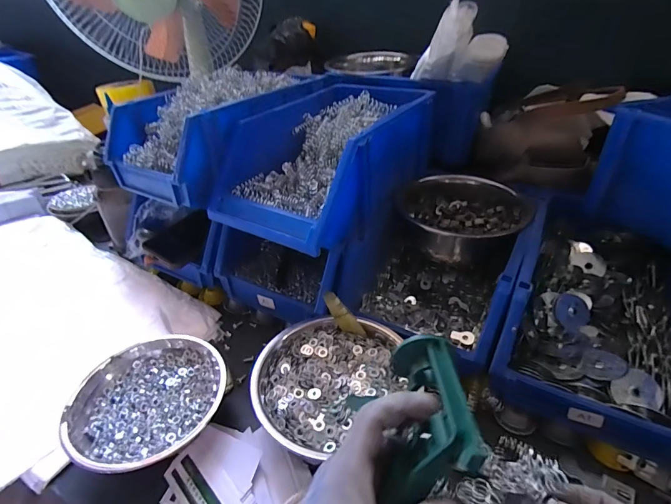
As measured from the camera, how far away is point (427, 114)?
23.10 inches

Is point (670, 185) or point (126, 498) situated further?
point (670, 185)

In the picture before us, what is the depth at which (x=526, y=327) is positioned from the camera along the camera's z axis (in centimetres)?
47.1

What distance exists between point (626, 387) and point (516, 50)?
70.2 cm

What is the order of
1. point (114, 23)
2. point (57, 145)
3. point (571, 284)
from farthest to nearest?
point (57, 145) > point (114, 23) > point (571, 284)

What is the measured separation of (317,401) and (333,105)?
0.49 meters

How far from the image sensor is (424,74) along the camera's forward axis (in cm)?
62.3

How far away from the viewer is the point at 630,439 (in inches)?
14.58

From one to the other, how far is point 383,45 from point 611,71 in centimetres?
46.9

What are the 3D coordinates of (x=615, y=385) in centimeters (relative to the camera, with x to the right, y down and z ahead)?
(30.1, 14.3, 39.7)

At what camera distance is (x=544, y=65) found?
2.552ft

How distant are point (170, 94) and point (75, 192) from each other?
0.43m

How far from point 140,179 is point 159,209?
3.31 inches

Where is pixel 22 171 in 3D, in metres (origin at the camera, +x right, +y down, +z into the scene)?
(-0.787, -0.204, 0.930)

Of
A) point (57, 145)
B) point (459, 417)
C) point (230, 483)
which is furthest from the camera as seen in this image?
point (57, 145)

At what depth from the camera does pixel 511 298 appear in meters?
0.41

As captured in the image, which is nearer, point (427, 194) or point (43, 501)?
point (43, 501)

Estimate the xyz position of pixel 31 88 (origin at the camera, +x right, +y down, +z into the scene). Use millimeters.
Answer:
(-841, -452, 1022)

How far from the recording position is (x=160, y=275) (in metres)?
0.68

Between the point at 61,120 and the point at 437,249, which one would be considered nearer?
the point at 437,249

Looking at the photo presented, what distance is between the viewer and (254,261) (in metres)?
0.62

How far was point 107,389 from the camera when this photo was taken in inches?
17.62

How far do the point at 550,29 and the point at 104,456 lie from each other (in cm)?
101.3
